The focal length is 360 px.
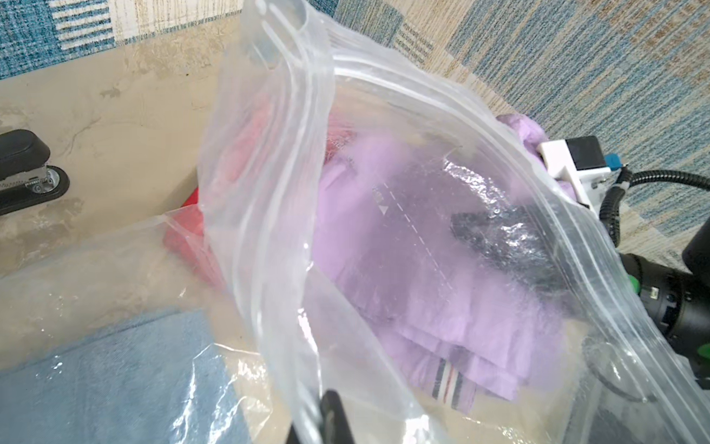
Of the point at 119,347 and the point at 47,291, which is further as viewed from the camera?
the point at 47,291

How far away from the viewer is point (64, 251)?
1.071 feet

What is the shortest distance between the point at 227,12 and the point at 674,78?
0.628m

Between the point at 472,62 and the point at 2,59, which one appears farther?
the point at 472,62

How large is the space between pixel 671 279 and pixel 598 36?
12.82 inches

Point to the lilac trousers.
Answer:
[409,267]

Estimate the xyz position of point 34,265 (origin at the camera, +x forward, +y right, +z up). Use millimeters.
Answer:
(311, -297, -37)

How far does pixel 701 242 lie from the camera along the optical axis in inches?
10.38

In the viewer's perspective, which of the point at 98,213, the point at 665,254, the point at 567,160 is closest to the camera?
the point at 567,160

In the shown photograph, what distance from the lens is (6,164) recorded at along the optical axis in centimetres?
28.8

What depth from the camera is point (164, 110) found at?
0.446 meters

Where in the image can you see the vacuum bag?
(262, 200)

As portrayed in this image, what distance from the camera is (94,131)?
0.394 m

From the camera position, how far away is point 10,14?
35.7 centimetres

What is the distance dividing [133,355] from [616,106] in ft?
1.967

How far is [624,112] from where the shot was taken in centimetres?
49.0

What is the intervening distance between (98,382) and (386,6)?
0.628 m

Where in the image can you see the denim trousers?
[72,419]

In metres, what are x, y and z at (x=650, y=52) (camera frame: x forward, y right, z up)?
(0.445, 0.339, 0.185)

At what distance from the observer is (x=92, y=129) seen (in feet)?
1.293

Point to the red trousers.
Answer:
[195,233]
